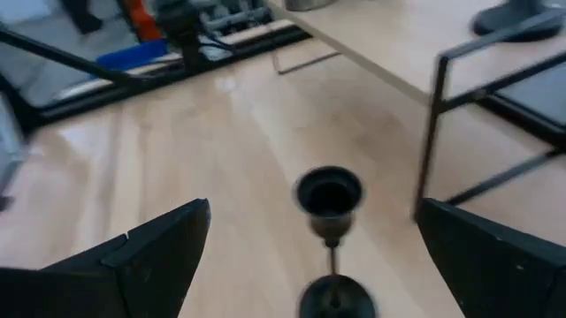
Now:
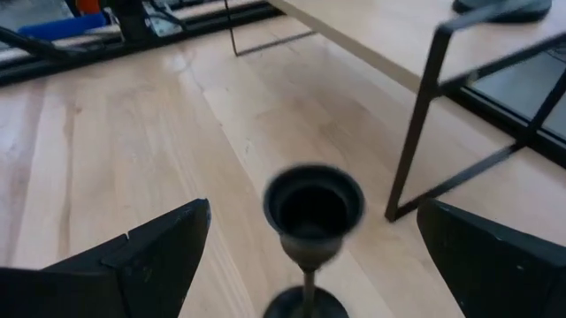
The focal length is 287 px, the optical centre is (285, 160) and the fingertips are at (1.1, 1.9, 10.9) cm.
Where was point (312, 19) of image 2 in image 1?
[335, 42]
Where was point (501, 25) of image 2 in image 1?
[515, 43]
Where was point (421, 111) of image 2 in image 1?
[432, 124]
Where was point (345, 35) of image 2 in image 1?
[363, 57]
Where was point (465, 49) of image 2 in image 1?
[475, 68]
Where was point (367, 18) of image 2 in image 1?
[387, 42]
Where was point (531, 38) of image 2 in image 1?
[540, 54]
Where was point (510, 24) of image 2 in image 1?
[524, 42]
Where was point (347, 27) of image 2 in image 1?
[367, 49]
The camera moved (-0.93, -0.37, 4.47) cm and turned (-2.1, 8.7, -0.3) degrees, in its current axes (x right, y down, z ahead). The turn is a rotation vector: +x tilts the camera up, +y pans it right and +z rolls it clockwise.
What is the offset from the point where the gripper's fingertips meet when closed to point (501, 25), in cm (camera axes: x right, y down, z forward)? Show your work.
Same point in image 1: (515, 43)
Lens distortion: small
Corrected for the turn = (515, 43) rotated by (2.1, -8.7, 0.3) degrees = (454, 44)
Disparity in x = 454 - 501 = -47 px
Pixels from centre = 454 - 285 = 169 px
Depth = (focal length × move right - pixels from centre × move ahead) / disparity = (287 × (-0.93) - 169 × 4.47) / (-47) = (-266.91 - 755.43) / (-47) = -1022.34 / (-47) = 21.8 cm
Right of the camera ≈ 16.7 cm
Down from the camera ≈ -10.4 cm
Offset = (right, down, depth) - fingertips = (16.7, -10.4, 21.8) - (1.1, 1.9, 10.9) = (15.6, -12.3, 10.9) cm
Between the fingers? no
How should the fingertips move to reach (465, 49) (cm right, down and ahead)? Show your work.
Same point in image 1: (475, 68)
Lens distortion: small
Corrected for the turn = (475, 68) rotated by (2.1, -8.7, 0.3) degrees = (420, 65)
Disparity in x = 420 - 465 = -45 px
Pixels from centre = 420 - 285 = 135 px
Depth = (focal length × move right - pixels from centre × move ahead) / disparity = (287 × (-0.93) - 135 × 4.47) / (-45) = (-266.91 - 603.45) / (-45) = -870.36 / (-45) = 19.3 cm
Right of the camera ≈ 12.3 cm
Down from the camera ≈ -7.6 cm
Offset = (right, down, depth) - fingertips = (12.3, -7.6, 19.3) - (1.1, 1.9, 10.9) = (11.2, -9.5, 8.4) cm
Between the fingers? no
